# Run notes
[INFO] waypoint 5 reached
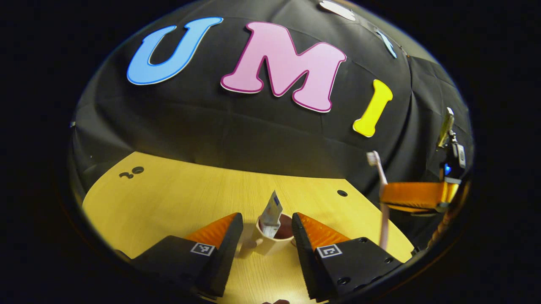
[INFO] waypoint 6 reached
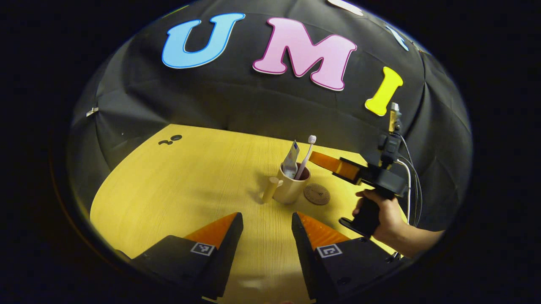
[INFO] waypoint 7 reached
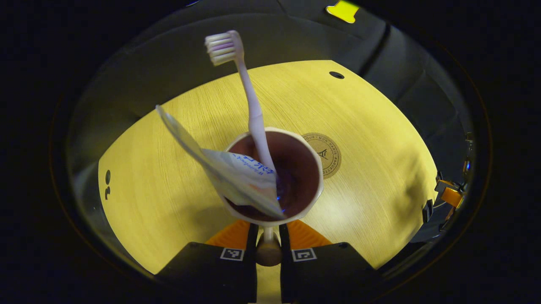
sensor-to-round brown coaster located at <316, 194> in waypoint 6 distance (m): 0.375
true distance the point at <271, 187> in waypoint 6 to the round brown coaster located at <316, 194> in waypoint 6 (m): 0.183
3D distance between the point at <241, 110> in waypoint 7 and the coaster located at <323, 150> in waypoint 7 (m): 0.184
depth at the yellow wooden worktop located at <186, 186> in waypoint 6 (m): 0.305
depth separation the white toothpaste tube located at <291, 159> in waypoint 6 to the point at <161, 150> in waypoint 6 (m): 0.100
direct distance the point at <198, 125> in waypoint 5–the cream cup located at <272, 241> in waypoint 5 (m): 0.406
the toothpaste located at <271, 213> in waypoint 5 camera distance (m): 0.191
